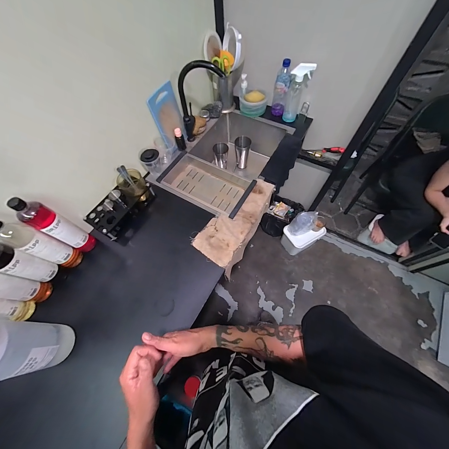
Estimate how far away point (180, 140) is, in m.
0.901
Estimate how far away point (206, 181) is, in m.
0.842
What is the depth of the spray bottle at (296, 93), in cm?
91.7
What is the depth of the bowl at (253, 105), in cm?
103.3
